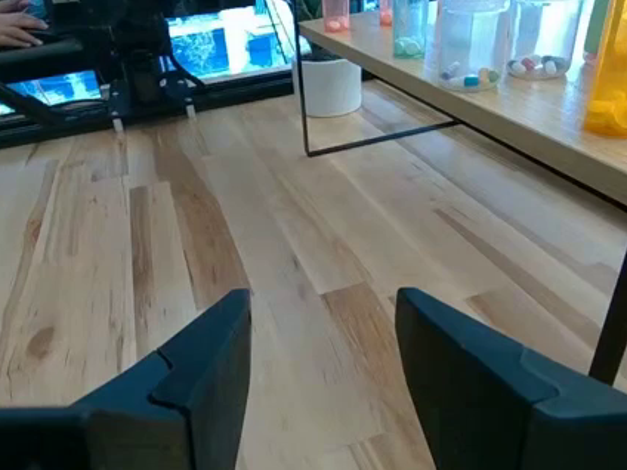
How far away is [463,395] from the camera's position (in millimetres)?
77

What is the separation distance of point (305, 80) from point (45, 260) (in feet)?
1.302

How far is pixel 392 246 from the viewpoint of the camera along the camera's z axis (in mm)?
400

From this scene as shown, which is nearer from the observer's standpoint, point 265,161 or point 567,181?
point 567,181

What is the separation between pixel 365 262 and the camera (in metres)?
0.383

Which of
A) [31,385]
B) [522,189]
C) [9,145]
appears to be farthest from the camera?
[9,145]

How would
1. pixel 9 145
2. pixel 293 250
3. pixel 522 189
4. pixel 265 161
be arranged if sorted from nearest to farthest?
1. pixel 293 250
2. pixel 522 189
3. pixel 265 161
4. pixel 9 145

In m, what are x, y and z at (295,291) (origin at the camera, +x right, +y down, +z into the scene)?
(-0.014, 0.042, 0.358)

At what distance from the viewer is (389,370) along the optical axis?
293 mm

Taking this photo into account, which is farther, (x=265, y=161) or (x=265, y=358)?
(x=265, y=161)

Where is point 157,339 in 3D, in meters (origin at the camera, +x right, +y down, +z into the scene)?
(-0.107, 0.071, 0.324)

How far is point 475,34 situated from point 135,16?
0.394 metres

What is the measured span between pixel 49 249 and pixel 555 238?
43.8cm

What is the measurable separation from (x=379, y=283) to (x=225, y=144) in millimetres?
326

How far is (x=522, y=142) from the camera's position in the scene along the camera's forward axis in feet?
0.714

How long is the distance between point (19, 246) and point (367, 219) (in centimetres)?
32.5

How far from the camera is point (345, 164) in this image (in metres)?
0.530

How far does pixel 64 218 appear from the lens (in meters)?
0.471

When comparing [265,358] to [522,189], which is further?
[522,189]

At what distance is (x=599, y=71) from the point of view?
0.195m

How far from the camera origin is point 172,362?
0.069 m

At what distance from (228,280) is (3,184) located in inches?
14.30

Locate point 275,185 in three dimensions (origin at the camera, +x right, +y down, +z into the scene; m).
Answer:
(-0.040, -0.052, 0.501)
